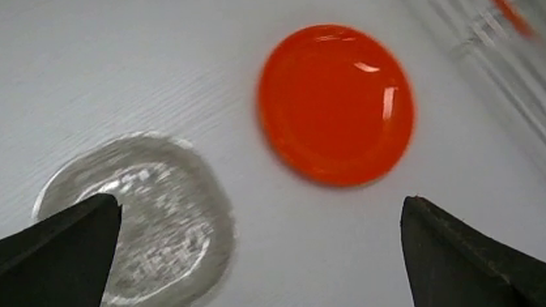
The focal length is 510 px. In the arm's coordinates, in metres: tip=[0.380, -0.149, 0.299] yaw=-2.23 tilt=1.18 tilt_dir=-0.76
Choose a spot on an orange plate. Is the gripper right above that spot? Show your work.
Orange plate: at (335, 96)
Where the gripper would land: (184, 263)
Gap right in the picture ≈ 0.129 m
Gap up in the picture ≈ 0.154 m
Picture right, in the arm's axes = (cos(yaw), sin(yaw)) = (cos(-2.23), sin(-2.23)) = (-0.612, -0.790)
Picture up, in the arm's axes = (-sin(yaw), cos(yaw)) = (0.790, -0.612)
Move = gap right · picture right + gap up · picture up = 0.129 · (-0.612, -0.790) + 0.154 · (0.790, -0.612) = (0.043, -0.196) m
New position = tip + move = (0.380, -0.149) + (0.043, -0.196) = (0.423, -0.345) m
Distance to move = √(0.043² + (-0.196)²) = 0.201 m
Lined up (within 0.02 m)? 0.201 ≥ 0.02, so no
